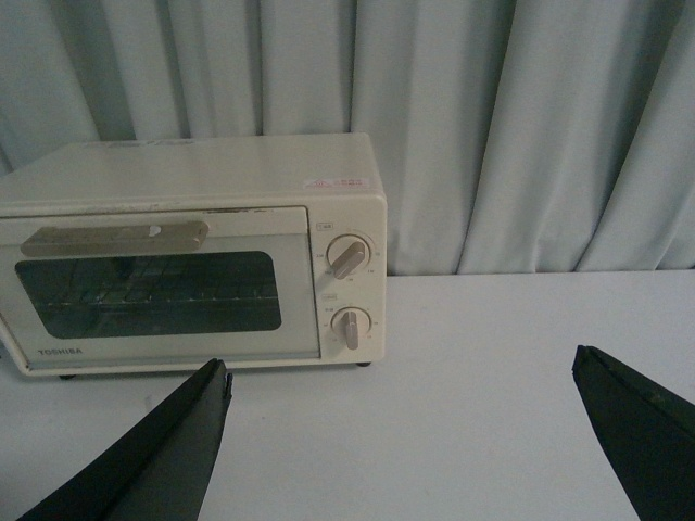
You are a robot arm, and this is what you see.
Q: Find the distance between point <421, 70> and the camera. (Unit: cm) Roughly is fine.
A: 44 cm or so.
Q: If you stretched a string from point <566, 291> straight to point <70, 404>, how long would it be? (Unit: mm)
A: Close to 574 mm.
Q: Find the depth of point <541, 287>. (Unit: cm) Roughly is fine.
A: I'd estimate 57 cm.
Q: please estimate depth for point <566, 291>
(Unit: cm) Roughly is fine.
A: Maybe 56 cm.
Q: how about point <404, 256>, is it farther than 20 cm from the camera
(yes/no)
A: Yes.
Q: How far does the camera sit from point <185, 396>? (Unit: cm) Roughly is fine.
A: About 8 cm.
